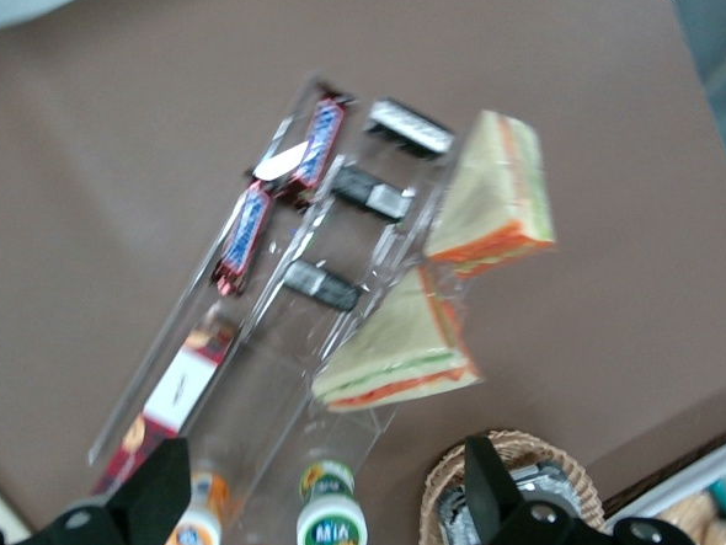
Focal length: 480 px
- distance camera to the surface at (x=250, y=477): 22.7 in
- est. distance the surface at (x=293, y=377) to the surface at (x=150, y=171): 11.5 in
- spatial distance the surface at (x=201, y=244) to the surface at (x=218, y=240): 0.8 in
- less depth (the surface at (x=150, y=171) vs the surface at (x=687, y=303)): the surface at (x=150, y=171)
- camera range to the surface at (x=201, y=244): 21.8 in
